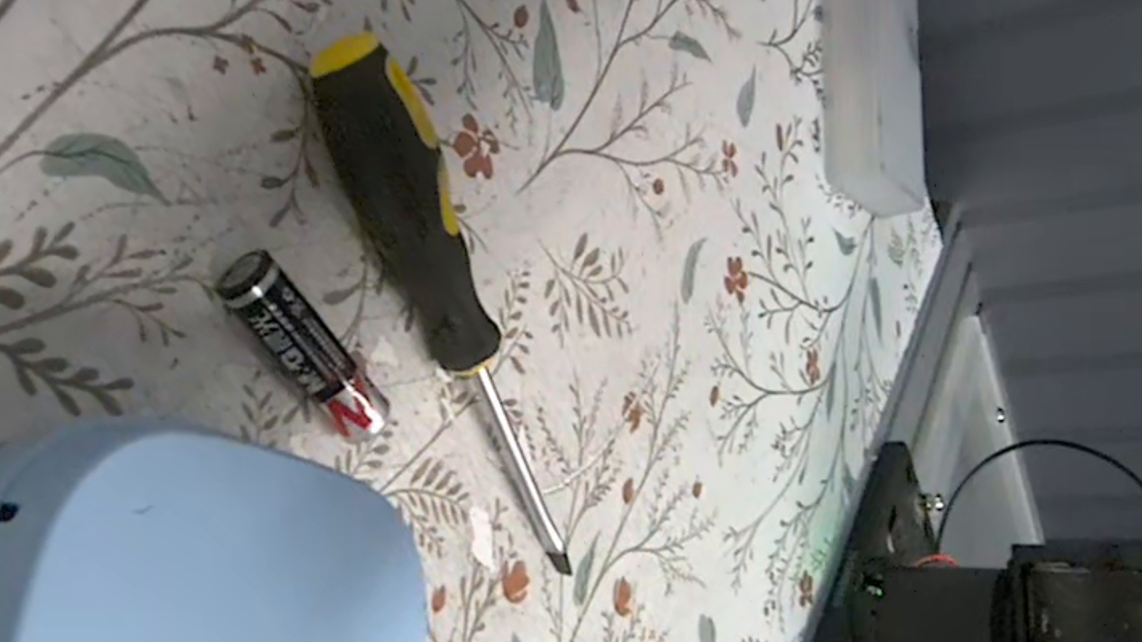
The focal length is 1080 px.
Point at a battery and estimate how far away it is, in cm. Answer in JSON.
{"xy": [254, 287], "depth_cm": 22.4}
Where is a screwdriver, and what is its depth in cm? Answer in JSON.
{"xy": [383, 140], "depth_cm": 24.2}
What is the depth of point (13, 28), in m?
0.200
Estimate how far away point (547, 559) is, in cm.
31.4
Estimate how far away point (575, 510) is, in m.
0.327
